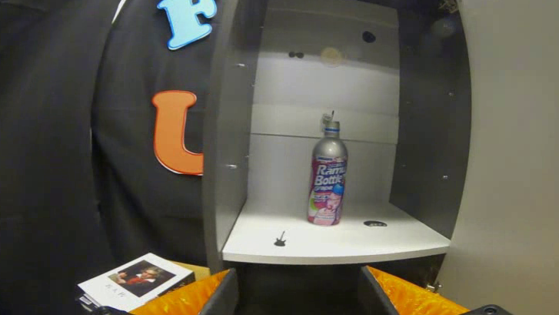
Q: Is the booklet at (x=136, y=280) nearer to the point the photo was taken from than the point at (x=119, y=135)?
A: Yes.
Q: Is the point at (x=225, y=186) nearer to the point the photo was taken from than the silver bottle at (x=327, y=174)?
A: Yes.
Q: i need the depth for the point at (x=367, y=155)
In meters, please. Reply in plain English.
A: Seen from the camera, the point at (x=367, y=155) lies at a depth of 0.546 meters.
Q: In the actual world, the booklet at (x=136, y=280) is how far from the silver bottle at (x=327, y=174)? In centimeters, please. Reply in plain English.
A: As the crow flies, the booklet at (x=136, y=280) to the silver bottle at (x=327, y=174) is 48.0 centimeters.
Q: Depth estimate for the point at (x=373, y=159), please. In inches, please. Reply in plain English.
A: In this image, the depth of the point at (x=373, y=159) is roughly 21.6 inches.
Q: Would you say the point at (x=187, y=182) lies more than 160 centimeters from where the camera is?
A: No.
